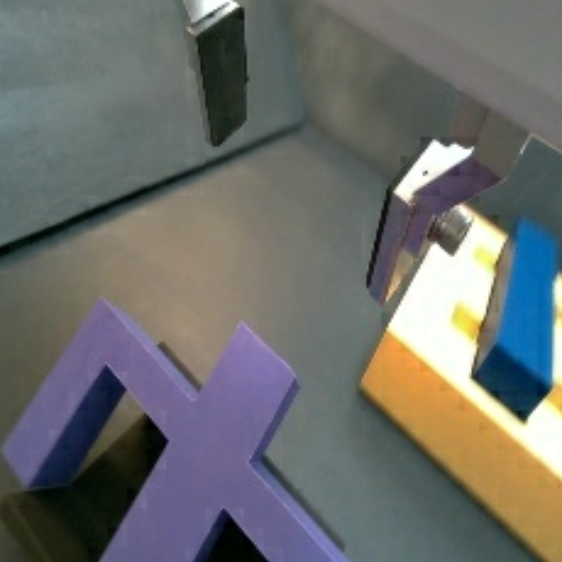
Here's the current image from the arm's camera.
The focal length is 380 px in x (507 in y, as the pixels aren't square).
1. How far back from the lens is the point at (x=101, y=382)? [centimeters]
About 17.6 cm.
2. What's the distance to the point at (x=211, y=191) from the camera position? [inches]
About 15.9 in.
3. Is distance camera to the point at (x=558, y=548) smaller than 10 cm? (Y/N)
N.
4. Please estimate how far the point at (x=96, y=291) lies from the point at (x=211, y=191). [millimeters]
About 161 mm.
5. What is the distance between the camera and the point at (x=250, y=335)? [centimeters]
About 16.7 cm.
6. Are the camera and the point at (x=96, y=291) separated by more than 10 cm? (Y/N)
Y.
